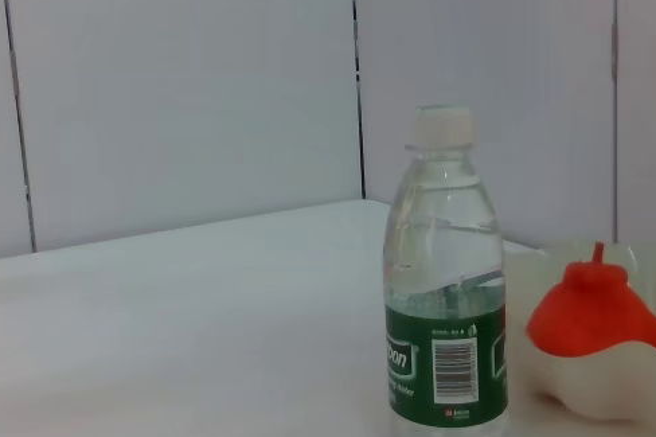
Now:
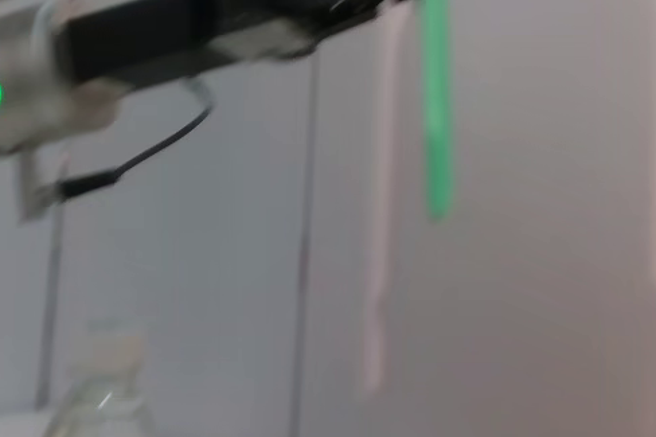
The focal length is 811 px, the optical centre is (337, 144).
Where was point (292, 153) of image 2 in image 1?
out of view
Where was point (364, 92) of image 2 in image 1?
out of view
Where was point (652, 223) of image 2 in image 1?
out of view
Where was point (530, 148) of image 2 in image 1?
out of view
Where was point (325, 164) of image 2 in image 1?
out of view
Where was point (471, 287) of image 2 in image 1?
out of view
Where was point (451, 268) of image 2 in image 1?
out of view
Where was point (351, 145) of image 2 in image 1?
out of view
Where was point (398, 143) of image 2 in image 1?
out of view
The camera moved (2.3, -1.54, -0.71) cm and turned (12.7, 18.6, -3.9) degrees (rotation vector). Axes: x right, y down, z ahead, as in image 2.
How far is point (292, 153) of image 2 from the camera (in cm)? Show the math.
Same point in image 1: out of view, so can't triangulate
Depth ≈ 74.5 cm
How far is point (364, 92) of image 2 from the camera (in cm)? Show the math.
Same point in image 1: out of view, so can't triangulate
Depth ≈ 69.3 cm
